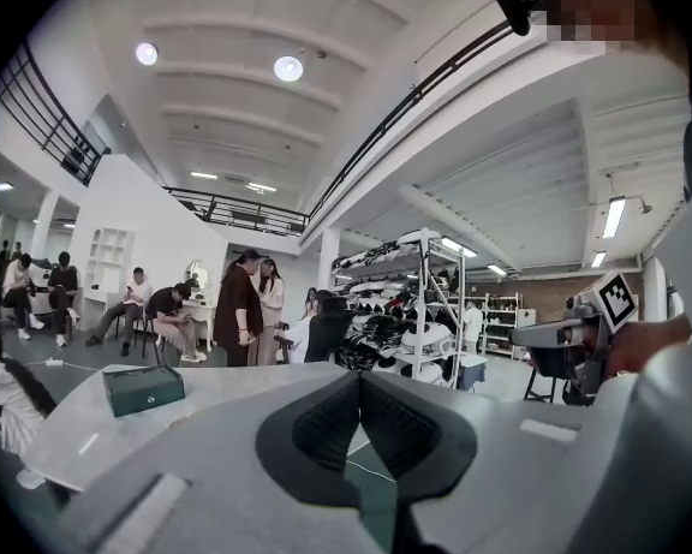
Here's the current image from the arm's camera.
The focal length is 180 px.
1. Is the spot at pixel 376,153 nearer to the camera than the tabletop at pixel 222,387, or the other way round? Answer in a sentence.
Depth-wise, of the tabletop at pixel 222,387 and the spot at pixel 376,153, the nearer is the tabletop at pixel 222,387.
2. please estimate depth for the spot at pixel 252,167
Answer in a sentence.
Looking through the camera, the spot at pixel 252,167 is about 6.97 meters away.
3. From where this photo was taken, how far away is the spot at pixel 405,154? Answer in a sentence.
The camera is separated from the spot at pixel 405,154 by 1.53 meters.
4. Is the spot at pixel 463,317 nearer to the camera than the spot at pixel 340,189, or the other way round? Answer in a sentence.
Of the spot at pixel 340,189 and the spot at pixel 463,317, the lower depth value goes to the spot at pixel 463,317.
